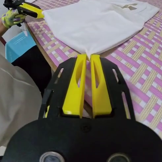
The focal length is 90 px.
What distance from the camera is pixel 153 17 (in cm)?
26.3

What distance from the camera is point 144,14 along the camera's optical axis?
0.268 metres

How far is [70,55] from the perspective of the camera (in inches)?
9.23

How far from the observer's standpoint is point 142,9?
28.2 centimetres

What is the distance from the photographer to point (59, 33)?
0.265m

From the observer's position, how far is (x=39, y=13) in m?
0.306

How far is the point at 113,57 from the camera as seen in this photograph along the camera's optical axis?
211 millimetres

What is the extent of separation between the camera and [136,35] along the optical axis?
234 millimetres

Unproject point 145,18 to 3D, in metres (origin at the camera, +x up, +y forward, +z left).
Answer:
(0.233, 0.255, -0.261)

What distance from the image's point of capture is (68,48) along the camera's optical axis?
0.246 metres
